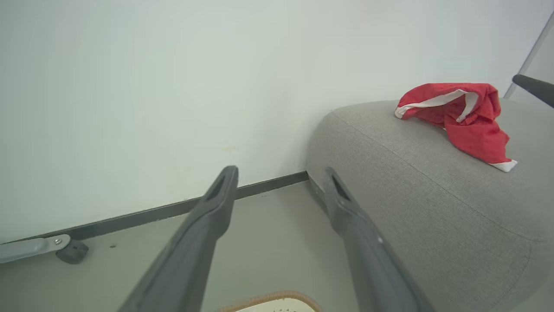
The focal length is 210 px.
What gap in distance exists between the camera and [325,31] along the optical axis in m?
0.554

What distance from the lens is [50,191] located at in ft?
1.526

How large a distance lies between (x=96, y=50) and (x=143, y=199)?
38.5cm

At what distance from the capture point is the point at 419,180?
0.411 m

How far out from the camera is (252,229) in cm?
65.6

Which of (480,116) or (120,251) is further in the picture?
(120,251)

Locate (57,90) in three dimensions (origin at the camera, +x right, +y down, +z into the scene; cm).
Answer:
(-42.6, -14.4, 37.9)

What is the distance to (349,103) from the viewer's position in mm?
737

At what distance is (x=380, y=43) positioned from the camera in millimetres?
650

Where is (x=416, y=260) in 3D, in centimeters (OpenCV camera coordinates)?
(27.9, 19.2, 41.6)

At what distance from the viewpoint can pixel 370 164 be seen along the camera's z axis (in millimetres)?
491

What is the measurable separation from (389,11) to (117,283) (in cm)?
103.6

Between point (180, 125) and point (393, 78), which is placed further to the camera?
point (393, 78)

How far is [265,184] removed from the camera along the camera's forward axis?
77.8cm

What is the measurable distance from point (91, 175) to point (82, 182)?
28 mm

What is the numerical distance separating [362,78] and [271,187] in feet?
1.630

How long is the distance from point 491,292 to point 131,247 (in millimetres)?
797

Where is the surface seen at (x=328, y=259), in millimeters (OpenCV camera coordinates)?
(144, 271, 602)

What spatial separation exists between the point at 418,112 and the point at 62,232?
38.72 inches

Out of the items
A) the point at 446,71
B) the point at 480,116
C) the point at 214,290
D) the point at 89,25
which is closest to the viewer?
the point at 89,25

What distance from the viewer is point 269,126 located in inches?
25.46

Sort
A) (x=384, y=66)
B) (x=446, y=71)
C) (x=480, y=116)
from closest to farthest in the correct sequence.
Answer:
(x=480, y=116) < (x=384, y=66) < (x=446, y=71)
